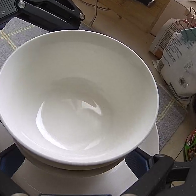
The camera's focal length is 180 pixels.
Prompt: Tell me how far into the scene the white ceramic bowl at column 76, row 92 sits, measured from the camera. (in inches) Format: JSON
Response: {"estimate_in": 6.1}

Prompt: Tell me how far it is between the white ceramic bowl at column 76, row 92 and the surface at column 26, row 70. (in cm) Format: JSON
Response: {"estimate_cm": 4.6}

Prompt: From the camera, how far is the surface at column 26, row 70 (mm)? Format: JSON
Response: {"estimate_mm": 128}

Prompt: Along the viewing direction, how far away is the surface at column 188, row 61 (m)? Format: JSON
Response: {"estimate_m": 0.271}

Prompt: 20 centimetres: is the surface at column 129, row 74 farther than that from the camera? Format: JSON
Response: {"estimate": false}

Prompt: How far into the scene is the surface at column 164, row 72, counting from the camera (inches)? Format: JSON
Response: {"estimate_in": 12.6}

